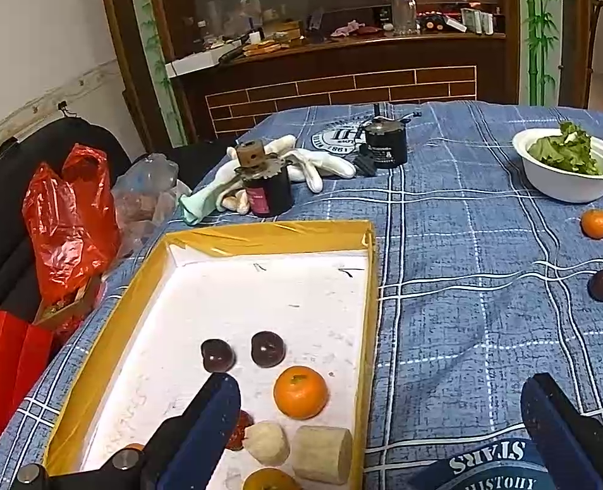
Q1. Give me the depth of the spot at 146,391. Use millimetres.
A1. 296 millimetres

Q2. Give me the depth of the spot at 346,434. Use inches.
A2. 8.2 inches

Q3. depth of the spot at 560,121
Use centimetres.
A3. 54.0 centimetres

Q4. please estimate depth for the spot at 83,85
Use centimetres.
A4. 143.3 centimetres

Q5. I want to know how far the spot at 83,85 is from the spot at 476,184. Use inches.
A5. 66.6 inches

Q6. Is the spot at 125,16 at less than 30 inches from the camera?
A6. Nope

